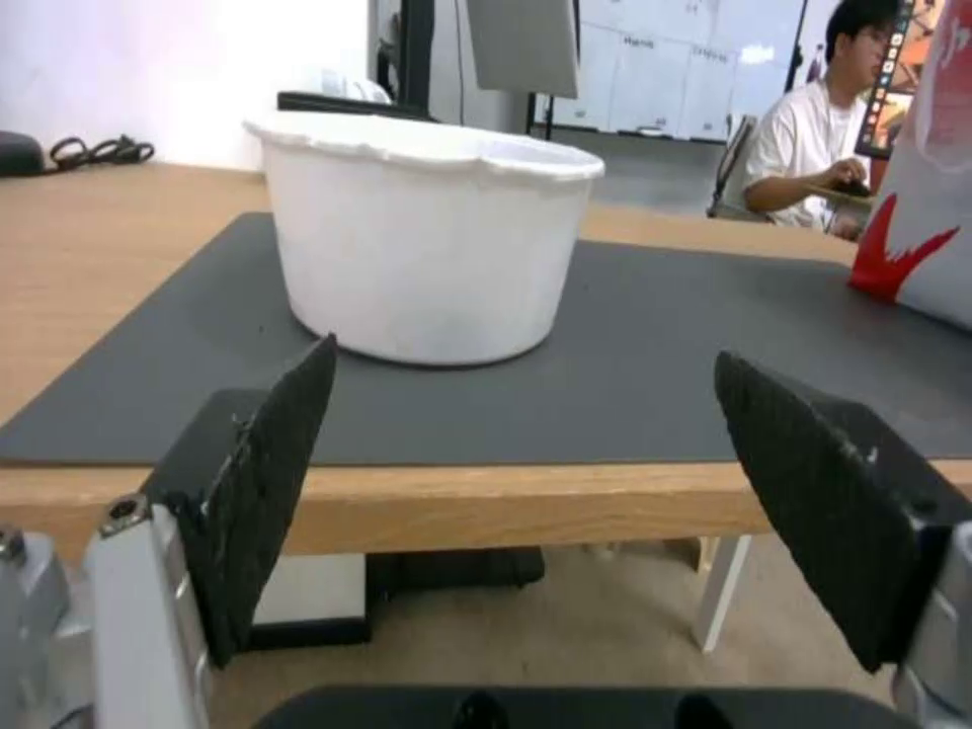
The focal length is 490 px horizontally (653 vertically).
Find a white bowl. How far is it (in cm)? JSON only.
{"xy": [426, 236], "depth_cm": 26.6}
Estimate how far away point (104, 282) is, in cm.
35.7
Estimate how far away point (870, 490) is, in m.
0.08
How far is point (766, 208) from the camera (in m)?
1.93
